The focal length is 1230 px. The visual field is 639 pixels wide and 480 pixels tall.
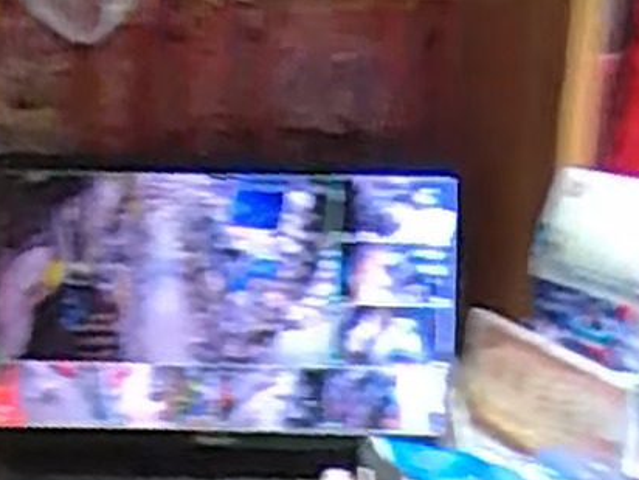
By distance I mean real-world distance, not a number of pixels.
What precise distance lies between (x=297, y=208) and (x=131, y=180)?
0.17 m

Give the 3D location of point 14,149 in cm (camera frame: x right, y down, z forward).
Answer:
(-33.5, -9.9, 134.5)

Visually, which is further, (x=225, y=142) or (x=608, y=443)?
(x=225, y=142)

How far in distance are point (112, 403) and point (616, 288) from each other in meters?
0.53

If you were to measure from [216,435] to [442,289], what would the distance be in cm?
27.5

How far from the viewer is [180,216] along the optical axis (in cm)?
127.0

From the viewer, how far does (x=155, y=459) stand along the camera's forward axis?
1.24 metres

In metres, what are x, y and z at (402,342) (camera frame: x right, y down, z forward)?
(0.084, 0.104, 1.255)

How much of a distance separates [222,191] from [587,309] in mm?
381

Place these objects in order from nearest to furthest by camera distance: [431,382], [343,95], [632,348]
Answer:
[632,348] < [431,382] < [343,95]

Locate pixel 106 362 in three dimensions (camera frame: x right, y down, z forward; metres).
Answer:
(-0.221, 0.127, 1.265)

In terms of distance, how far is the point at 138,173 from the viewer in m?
1.25

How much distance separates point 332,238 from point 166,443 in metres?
0.27

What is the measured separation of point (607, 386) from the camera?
3.166 ft

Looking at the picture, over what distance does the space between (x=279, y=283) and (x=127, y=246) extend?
164 mm

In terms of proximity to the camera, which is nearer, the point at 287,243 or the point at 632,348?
the point at 632,348

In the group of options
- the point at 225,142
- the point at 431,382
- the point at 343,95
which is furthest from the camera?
the point at 225,142

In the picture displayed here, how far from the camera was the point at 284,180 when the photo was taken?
4.041ft

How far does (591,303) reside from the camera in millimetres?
1076

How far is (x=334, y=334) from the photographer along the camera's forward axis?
125.8 cm

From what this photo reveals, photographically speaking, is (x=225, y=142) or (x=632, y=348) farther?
(x=225, y=142)

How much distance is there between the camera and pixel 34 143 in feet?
4.39

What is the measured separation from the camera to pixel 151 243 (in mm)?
1277
